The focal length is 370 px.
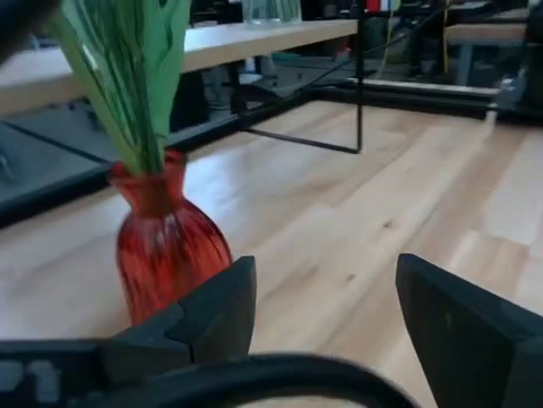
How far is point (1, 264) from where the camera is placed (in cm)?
31.3

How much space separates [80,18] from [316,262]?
0.200 meters

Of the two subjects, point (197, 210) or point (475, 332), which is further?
point (197, 210)

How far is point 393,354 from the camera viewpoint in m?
0.195

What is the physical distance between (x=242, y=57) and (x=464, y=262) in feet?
0.720

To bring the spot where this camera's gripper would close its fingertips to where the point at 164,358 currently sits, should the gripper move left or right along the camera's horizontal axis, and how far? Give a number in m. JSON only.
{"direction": "left", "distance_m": 0.032}

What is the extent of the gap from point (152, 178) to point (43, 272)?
189 millimetres

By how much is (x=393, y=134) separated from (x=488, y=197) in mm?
197

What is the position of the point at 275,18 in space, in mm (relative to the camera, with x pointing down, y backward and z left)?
(-180, -357, -4)

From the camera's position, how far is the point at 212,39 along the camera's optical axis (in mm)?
297

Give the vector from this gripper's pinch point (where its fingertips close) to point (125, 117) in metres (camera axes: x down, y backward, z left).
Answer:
(-0.058, -0.056, 0.081)

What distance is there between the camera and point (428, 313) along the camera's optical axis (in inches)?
3.25

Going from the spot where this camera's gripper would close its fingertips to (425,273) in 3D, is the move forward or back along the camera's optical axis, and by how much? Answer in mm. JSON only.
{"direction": "back", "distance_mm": 22}

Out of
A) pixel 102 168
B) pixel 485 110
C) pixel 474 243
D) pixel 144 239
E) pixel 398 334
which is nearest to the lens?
pixel 144 239

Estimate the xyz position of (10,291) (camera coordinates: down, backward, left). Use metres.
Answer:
(0.065, -0.280, 0.191)

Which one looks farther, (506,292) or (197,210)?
(506,292)

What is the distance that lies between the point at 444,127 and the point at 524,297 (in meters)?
0.347

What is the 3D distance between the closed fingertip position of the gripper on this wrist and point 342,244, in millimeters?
184

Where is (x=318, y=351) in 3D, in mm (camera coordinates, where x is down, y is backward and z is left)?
(83, -202, -26)

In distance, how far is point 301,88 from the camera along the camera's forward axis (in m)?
0.695

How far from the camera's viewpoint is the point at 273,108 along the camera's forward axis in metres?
0.624

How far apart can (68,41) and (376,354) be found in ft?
0.683

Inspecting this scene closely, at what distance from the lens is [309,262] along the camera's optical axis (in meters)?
0.272

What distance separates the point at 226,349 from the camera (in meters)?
0.076

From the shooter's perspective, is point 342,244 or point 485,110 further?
point 485,110

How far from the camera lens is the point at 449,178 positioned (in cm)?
37.0

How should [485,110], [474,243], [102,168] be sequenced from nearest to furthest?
[474,243]
[102,168]
[485,110]
